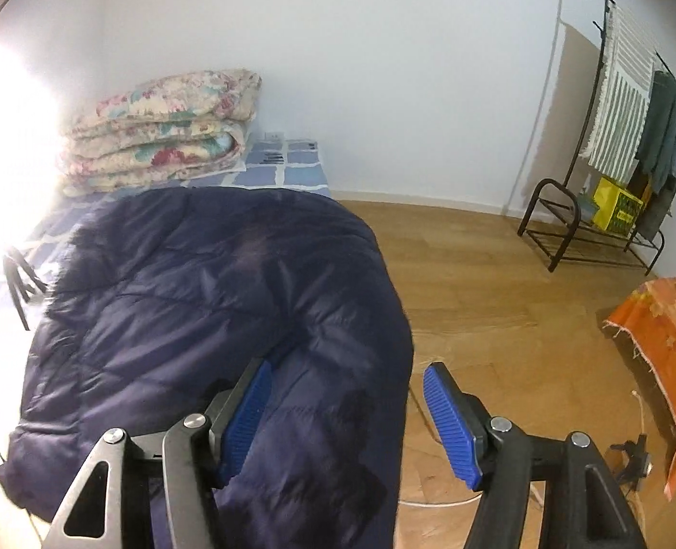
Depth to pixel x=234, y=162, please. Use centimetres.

91.1 cm.

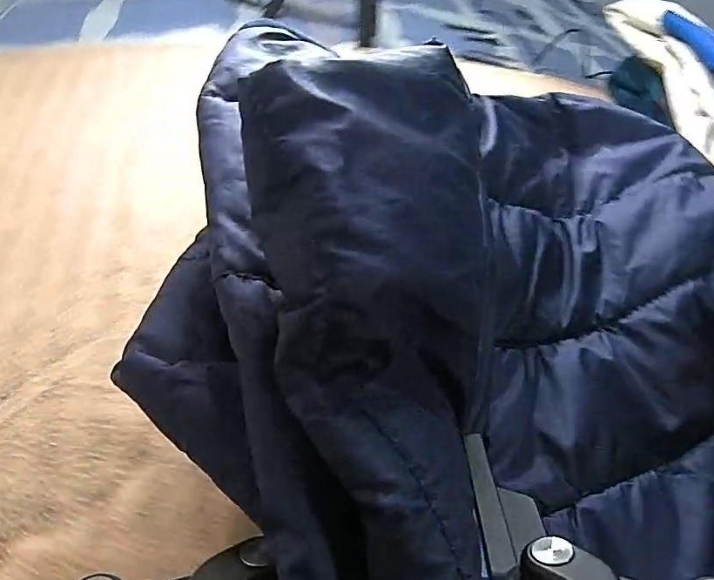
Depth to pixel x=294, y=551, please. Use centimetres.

7.4 cm.

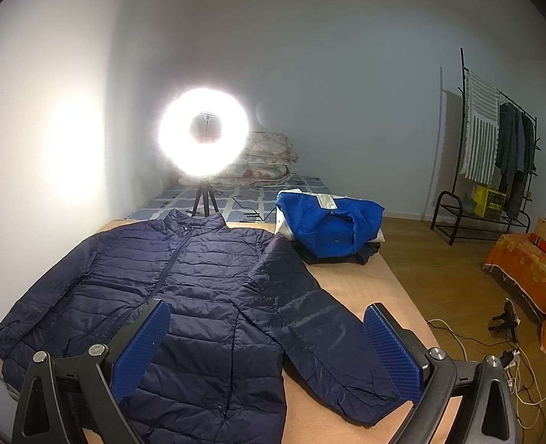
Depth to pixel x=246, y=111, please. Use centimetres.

163.9 cm.

